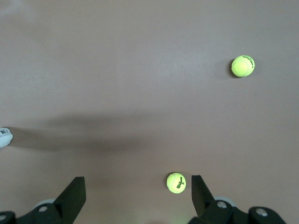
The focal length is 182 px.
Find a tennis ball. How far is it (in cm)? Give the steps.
Pixel: (176, 182)
Edge pixels: (166, 183), (186, 183)
Size in pixels = 186 - 166 = 20 px
Real size ~ 6.9 cm
Distance = focal length * real size / size in pixels = 182 * 6.9 / 20 = 62.8 cm
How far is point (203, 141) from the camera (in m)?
0.655
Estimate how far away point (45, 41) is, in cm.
61.8
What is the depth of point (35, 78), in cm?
63.9
